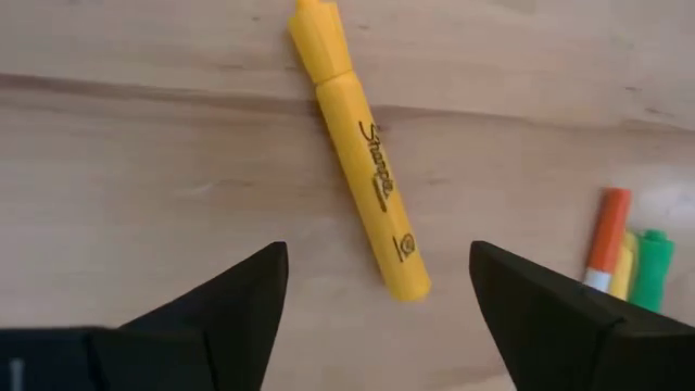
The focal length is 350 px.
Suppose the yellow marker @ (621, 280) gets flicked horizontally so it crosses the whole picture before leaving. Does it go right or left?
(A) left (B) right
(A) left
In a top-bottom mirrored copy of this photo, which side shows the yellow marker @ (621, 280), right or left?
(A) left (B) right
(B) right
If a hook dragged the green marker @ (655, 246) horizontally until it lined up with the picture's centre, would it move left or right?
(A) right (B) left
(B) left
